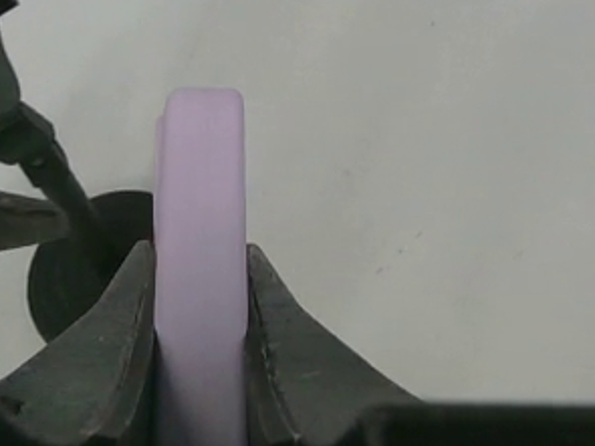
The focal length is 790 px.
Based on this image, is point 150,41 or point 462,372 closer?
point 462,372

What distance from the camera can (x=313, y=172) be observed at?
0.490 metres

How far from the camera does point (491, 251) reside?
0.456 metres

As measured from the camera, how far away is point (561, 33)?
1.721 ft

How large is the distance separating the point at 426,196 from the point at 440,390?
11.5 centimetres

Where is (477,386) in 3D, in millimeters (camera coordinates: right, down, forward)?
(90, 83, 421)

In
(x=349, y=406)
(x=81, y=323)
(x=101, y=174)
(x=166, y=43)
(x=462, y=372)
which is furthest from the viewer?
(x=166, y=43)

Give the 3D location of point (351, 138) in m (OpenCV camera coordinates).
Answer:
(0.033, -0.054, 0.499)

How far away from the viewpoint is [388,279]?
453mm

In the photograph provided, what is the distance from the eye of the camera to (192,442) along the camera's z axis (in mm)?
101

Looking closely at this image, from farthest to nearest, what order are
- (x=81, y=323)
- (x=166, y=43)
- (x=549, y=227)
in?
(x=166, y=43) > (x=549, y=227) > (x=81, y=323)

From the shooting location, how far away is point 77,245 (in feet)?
1.398

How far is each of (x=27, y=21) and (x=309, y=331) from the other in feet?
1.784

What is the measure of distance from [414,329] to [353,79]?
0.174m

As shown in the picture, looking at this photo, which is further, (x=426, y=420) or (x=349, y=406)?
(x=349, y=406)

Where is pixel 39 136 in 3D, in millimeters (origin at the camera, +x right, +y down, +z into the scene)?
(-94, -32, 279)

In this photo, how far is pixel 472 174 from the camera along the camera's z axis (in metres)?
0.480

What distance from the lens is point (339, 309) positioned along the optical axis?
447 millimetres

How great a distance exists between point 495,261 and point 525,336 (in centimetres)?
4.4

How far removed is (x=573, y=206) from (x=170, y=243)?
39.6 centimetres

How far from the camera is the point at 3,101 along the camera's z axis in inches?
10.84

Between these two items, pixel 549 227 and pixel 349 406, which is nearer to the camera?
pixel 349 406

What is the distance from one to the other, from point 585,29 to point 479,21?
0.218ft
